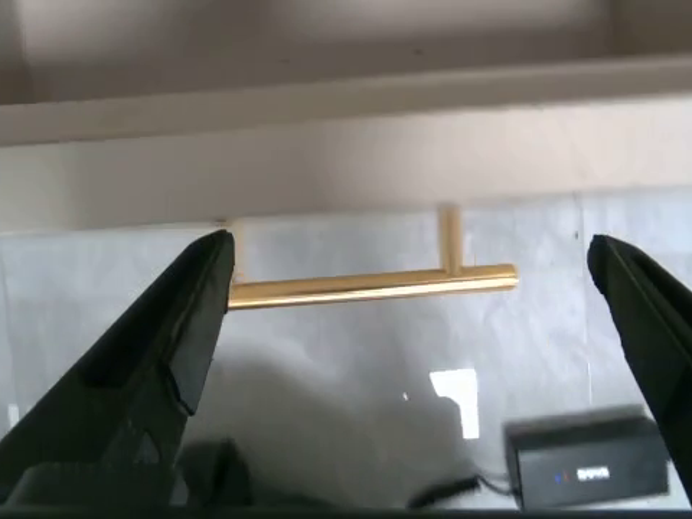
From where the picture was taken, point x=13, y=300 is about 0.749 meters away.
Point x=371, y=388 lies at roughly 0.717 meters from the camera.
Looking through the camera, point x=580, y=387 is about 0.709 meters away.
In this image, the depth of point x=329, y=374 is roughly 0.721 meters.
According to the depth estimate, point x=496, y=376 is 0.709 meters from the camera.
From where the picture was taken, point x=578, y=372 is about 0.710 meters away.
